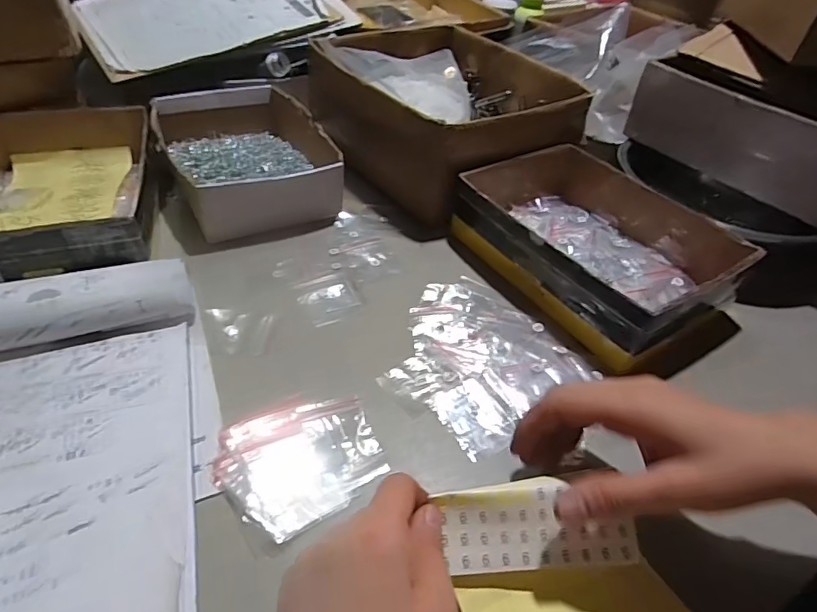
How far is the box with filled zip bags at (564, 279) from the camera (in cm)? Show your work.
Opposite edges: (458, 186), (725, 336)
Real size ≈ 32.1 cm
Apparent size = √((725 - 458)² + (336 - 186)²) = 306 px
Focal length ≈ 490 px
Distance = focal length · real size / apparent size = 490 · 32.1 / 306 = 51.4 cm
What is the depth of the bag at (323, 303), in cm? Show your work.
Opposite edges: (300, 309), (358, 289)
Real size ≈ 5.8 cm
Apparent size = √((358 - 300)² + (309 - 289)²) = 61 px
Distance = focal length · real size / apparent size = 490 · 5.8 / 61 = 46.6 cm
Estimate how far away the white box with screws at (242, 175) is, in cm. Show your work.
Opposite edges: (160, 153), (342, 153)
Real size ≈ 22.5 cm
Apparent size = 342 - 160 = 182 px
Distance = focal length · real size / apparent size = 490 · 22.5 / 182 = 60.6 cm
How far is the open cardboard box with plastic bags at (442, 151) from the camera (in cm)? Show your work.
Opposite edges: (308, 103), (591, 103)
Real size ≈ 37.5 cm
Apparent size = 591 - 308 = 283 px
Distance = focal length · real size / apparent size = 490 · 37.5 / 283 = 64.9 cm
